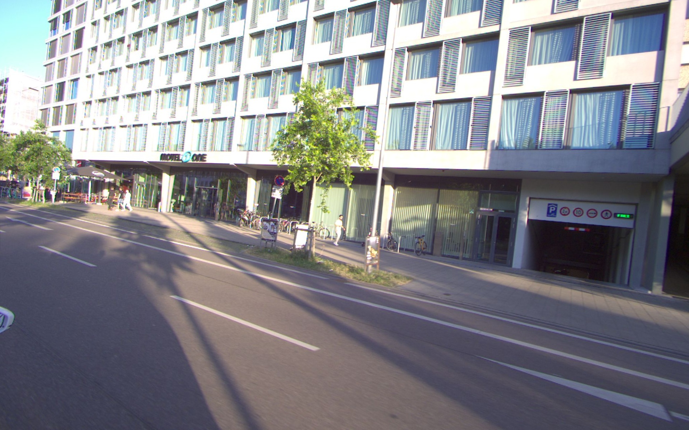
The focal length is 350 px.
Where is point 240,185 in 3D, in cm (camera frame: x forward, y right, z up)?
(4139, -1232, 448)

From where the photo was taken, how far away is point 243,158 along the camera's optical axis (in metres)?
24.3

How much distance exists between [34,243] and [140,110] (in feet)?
88.0

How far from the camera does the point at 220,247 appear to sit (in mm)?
14778

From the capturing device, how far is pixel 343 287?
926 cm

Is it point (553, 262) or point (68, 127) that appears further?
point (68, 127)

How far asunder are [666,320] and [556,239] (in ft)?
82.8

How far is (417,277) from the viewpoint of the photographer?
11.9m

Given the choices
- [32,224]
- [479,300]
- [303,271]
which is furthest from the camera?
[32,224]

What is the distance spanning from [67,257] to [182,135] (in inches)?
903

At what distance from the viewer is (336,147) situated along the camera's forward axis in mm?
12239

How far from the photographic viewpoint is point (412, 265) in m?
14.5

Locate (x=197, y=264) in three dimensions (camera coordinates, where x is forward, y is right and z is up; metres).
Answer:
(9.77, -4.08, -1.05)

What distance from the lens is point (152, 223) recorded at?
69.3 ft

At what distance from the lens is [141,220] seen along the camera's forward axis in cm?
2268

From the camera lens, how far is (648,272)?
14.0 meters

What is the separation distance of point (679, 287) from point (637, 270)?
4.27 metres

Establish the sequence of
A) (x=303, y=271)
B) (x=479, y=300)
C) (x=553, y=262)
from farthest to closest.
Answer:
(x=553, y=262) > (x=303, y=271) > (x=479, y=300)

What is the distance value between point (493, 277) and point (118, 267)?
1209cm

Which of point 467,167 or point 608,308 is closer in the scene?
point 608,308

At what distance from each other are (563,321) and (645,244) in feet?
31.4

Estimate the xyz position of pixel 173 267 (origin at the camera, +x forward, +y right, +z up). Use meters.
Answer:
(8.85, -4.31, -1.02)
